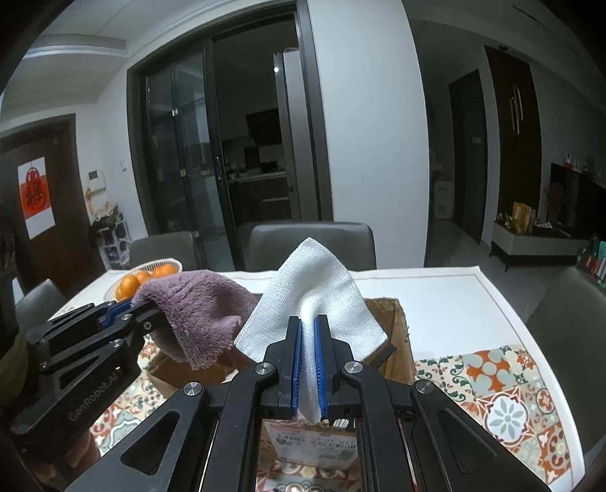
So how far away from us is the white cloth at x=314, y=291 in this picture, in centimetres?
It's 14 centimetres away.
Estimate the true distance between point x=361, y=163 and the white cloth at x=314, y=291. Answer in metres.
Estimated: 1.27 metres.
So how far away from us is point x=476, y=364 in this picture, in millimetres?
Roughly 280 millimetres from the viewpoint.
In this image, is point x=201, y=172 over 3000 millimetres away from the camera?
no
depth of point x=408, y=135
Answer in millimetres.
It's roughly 1098 millimetres from the lens.
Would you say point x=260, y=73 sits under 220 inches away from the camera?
yes
